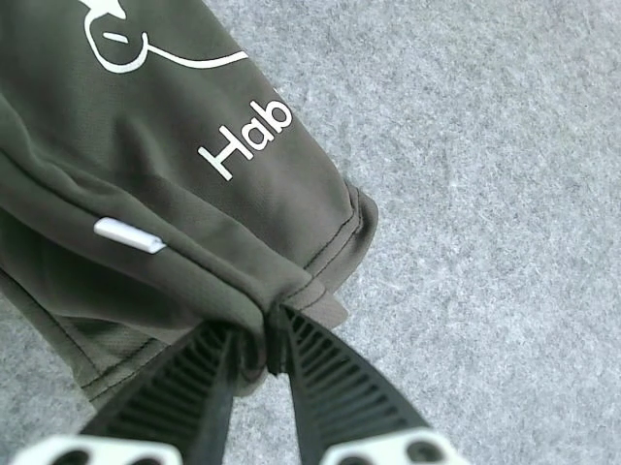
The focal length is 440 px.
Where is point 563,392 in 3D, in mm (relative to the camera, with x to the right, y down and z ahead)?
(144, 94, 257)

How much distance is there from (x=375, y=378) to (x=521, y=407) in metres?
0.195

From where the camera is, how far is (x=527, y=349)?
25.3cm

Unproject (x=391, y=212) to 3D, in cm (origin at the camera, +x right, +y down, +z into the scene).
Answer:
(4.0, -1.1, 23.5)

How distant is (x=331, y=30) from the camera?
236 mm

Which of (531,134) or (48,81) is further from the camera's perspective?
(531,134)

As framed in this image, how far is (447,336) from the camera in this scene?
236 millimetres

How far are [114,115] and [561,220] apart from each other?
25.7cm

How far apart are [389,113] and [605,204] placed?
165mm

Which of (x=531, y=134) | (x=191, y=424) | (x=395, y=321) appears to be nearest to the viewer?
(x=191, y=424)

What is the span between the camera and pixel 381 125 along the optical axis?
0.240 m

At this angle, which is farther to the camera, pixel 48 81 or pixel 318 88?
pixel 318 88

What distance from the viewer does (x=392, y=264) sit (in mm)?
231

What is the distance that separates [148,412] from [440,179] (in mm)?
203

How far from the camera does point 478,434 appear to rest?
0.235 meters

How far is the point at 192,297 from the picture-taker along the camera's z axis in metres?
0.122

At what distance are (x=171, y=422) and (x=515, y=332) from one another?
0.725 feet

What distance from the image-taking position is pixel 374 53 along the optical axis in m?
0.244

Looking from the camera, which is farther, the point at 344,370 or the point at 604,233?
the point at 604,233

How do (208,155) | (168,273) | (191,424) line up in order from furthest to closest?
(208,155) → (168,273) → (191,424)

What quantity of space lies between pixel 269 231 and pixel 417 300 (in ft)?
0.347

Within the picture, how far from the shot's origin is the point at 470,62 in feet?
0.876

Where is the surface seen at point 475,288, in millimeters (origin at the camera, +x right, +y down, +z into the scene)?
(89, 31, 246)
